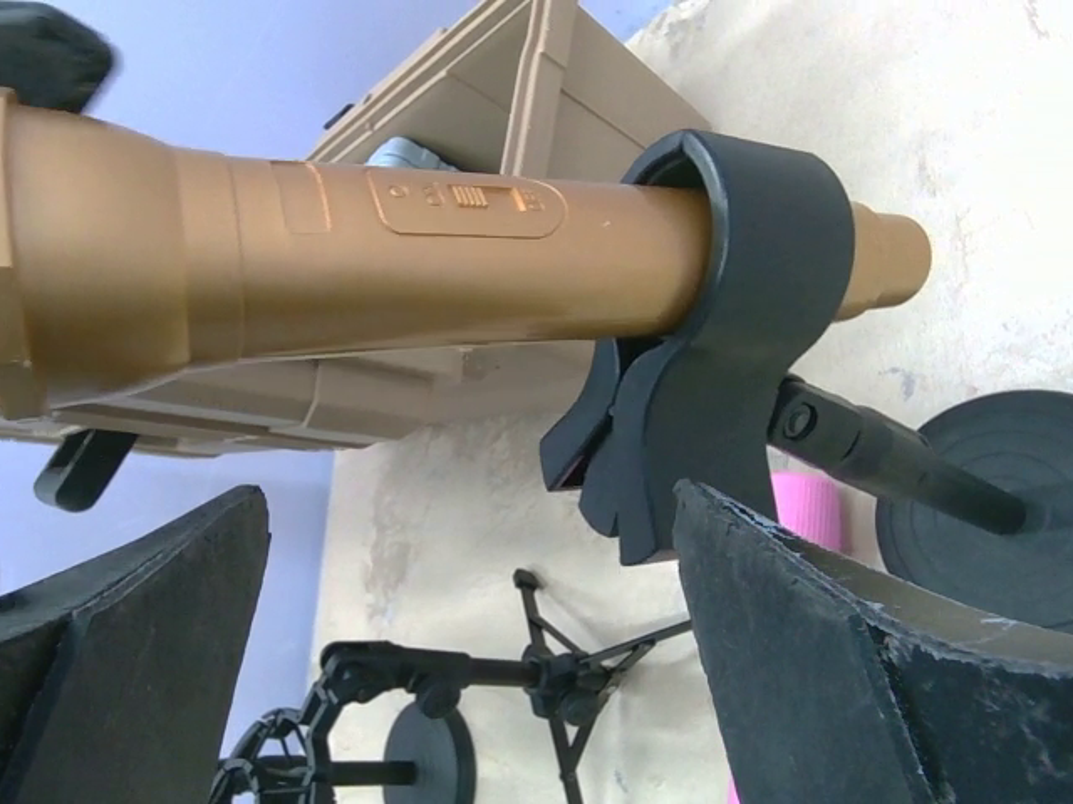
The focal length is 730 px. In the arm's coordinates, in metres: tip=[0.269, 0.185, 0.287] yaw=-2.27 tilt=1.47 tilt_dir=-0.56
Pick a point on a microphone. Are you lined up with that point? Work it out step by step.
Microphone: at (17, 260)
Going straight down, the gripper lands at: (1030, 701)
Offset right in the picture ≈ 0.002 m
Offset up in the picture ≈ 0.025 m
Picture right, in the arm's axes = (cos(yaw), sin(yaw)) = (cos(-2.27), sin(-2.27)) = (-0.644, -0.765)
Picture up, in the arm's axes = (-sin(yaw), cos(yaw)) = (0.765, -0.644)
Move = offset right × picture right + offset up × picture up = 0.002 × (-0.644, -0.765) + 0.025 × (0.765, -0.644) = (0.018, -0.018) m
Goal = tip + move = (0.269, 0.185) + (0.018, -0.018) = (0.287, 0.167) m
Length of the move = √(0.018² + (-0.018)²) = 0.025 m
Lined up (within 0.02 m)? 0.025 ≥ 0.02, so no
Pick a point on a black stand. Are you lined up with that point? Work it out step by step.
Black stand: at (570, 679)
Going straight down, the gripper lands at: (1030, 701)
Offset right in the picture ≈ -0.193 m
Offset up in the picture ≈ 0.039 m
Picture right, in the arm's axes = (cos(yaw), sin(yaw)) = (cos(-2.27), sin(-2.27)) = (-0.644, -0.765)
Picture up, in the arm's axes = (-sin(yaw), cos(yaw)) = (0.765, -0.644)
Move = offset right × picture right + offset up × picture up = -0.193 × (-0.644, -0.765) + 0.039 × (0.765, -0.644) = (0.154, 0.123) m
Goal = tip + move = (0.269, 0.185) + (0.154, 0.123) = (0.423, 0.308) m
Length of the move = √(0.154² + 0.123²) = 0.197 m
Lined up (within 0.02 m)? 0.197 ≥ 0.02, so no
